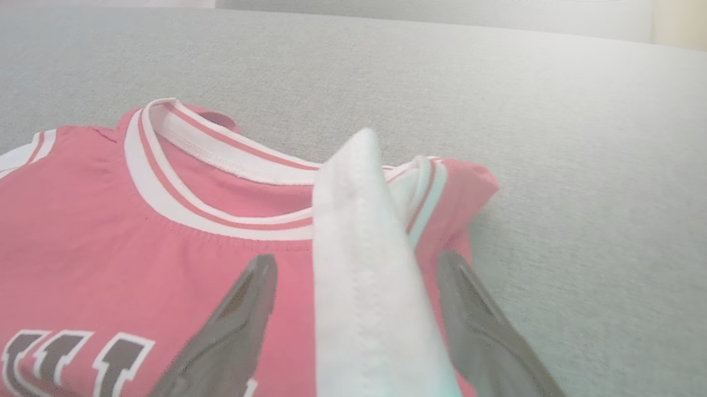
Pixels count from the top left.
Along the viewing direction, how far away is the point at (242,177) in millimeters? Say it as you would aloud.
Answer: one hundred eighty-seven millimetres
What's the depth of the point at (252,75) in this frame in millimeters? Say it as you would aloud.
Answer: two hundred eighty millimetres
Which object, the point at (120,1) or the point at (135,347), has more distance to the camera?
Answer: the point at (120,1)
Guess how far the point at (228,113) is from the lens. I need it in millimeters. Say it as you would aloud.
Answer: two hundred forty-seven millimetres
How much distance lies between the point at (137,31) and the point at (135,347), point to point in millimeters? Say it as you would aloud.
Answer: three hundred thirty-five millimetres
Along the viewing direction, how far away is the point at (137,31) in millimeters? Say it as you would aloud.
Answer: three hundred fifty-seven millimetres
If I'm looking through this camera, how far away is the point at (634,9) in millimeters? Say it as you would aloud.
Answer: four hundred fifty-one millimetres
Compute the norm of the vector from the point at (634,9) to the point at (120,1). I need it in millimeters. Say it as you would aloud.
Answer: one thousand five hundred three millimetres
